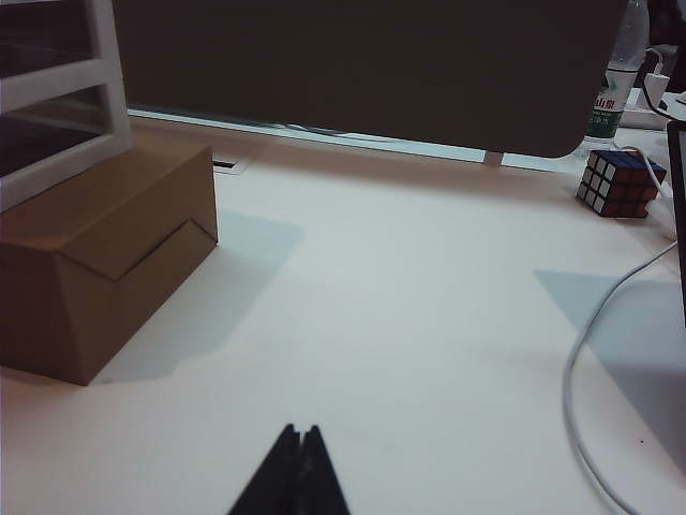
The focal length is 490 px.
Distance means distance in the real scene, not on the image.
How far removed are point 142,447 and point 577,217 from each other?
0.481 meters

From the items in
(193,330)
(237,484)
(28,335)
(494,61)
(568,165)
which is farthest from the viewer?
(568,165)

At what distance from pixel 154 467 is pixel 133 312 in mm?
108

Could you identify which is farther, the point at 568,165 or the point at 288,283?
the point at 568,165

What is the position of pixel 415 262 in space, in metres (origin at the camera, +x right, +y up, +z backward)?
(0.059, -0.006, -0.431)

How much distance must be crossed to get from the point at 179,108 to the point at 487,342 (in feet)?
1.807

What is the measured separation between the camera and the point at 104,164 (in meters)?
0.330

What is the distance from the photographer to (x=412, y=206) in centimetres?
52.7

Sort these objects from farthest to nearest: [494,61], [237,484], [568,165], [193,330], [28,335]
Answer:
[568,165]
[494,61]
[193,330]
[28,335]
[237,484]

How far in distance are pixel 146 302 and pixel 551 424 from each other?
26.8 cm

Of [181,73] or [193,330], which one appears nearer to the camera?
[193,330]

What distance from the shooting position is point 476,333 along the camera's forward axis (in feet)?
1.164

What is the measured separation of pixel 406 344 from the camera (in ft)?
1.108

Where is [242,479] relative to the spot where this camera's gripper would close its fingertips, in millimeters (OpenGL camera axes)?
(-44, -73, -147)

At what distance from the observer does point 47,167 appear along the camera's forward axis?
291 millimetres

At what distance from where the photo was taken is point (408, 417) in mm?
284

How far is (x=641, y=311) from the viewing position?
1.304 ft

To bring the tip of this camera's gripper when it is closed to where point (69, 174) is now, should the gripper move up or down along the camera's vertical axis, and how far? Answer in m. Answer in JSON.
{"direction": "up", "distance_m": 0.088}

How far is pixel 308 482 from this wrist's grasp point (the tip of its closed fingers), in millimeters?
13

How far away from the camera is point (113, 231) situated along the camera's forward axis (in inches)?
11.04

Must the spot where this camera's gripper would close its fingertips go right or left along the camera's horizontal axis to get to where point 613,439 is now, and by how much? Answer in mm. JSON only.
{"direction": "right", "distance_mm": 162}

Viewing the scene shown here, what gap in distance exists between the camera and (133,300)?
12.34 inches

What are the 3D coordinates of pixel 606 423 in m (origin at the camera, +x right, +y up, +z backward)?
(0.154, -0.100, -0.293)

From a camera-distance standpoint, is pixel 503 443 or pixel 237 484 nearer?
pixel 237 484

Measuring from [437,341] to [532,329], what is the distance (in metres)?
0.077

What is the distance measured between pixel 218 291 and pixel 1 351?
5.41 inches

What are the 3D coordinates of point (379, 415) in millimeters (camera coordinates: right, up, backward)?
(18, -93, -283)
